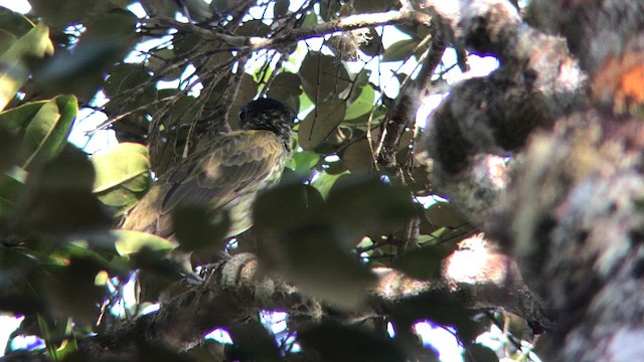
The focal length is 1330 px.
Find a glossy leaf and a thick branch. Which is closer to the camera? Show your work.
Glossy leaf: pixel (138, 242), depth: about 92.9 cm
Thick branch: pixel (275, 294), depth: about 121.7 cm
Comparison: 92.9 < 121.7
Closer to the camera: glossy leaf
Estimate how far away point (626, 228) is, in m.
0.823
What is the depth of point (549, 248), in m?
0.842
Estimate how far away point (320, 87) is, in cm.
162.5
